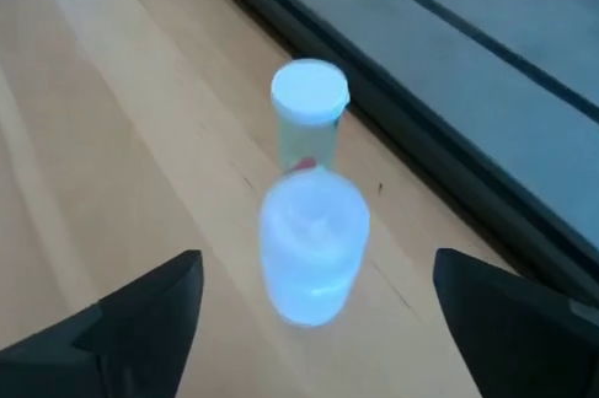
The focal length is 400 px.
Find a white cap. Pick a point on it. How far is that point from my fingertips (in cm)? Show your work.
Where the fingertips would meet: at (329, 269), depth ≈ 10.9 cm
White cap: at (309, 81), depth ≈ 13.8 cm
Ahead = object depth - fingertip depth = 13.8 - 10.9 = 2.9 cm
Right of the fingertips ≈ -0.4 cm
Down from the fingertips ≈ -6.0 cm
Distance = √(ahead² + right² + down²) = √(2.9² + (-0.4)² + (-6.0)²) = 6.7 cm
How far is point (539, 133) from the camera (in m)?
1.038
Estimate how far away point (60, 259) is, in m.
0.171
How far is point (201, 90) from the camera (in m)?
0.222
